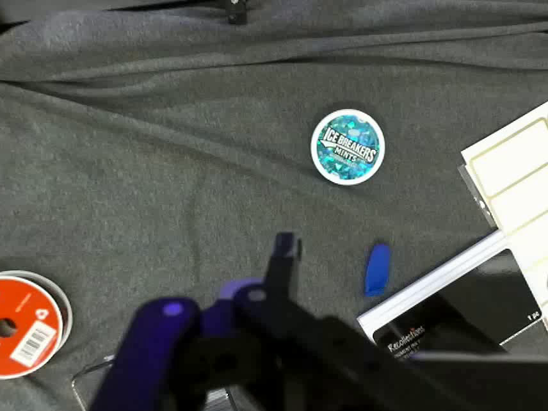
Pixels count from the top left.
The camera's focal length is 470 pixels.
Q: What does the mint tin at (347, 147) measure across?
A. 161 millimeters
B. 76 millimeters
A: B
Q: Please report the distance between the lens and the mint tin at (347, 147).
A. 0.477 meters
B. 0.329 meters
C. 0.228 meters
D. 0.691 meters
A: A
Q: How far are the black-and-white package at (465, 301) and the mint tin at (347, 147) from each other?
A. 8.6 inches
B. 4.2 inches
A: A
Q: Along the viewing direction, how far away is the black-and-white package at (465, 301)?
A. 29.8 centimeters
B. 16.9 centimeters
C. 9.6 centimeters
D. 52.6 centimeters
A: D
